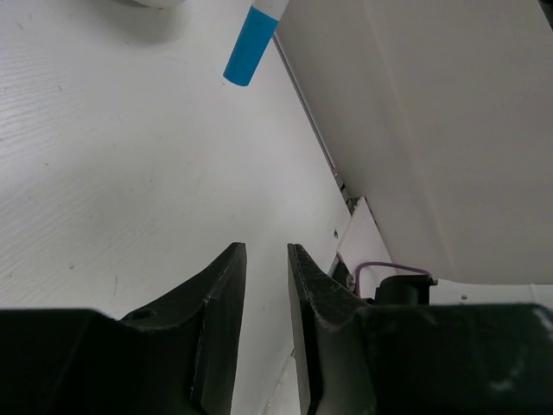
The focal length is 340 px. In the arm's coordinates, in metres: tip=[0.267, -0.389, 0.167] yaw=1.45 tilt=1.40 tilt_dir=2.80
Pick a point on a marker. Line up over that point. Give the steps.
Marker: at (265, 13)
Where the gripper would land: (94, 288)
Gap right in the picture ≈ -0.042 m (measured parallel to the ground, though from here the point appears right of the landing spot)
Gap up in the picture ≈ 0.080 m
Picture right, in the arm's axes = (cos(yaw), sin(yaw)) = (cos(1.45), sin(1.45)) = (0.121, 0.993)
Picture up, in the arm's axes = (-sin(yaw), cos(yaw)) = (-0.993, 0.121)
Move = gap right · picture right + gap up · picture up = -0.042 · (0.121, 0.993) + 0.080 · (-0.993, 0.121) = (-0.085, -0.032) m
Goal = tip + move = (0.267, -0.389) + (-0.085, -0.032) = (0.182, -0.421) m
Length of the move = √((-0.085)² + (-0.032)²) = 0.091 m
Lined up already (within 0.02 m)? 0.091 ≥ 0.02, so no
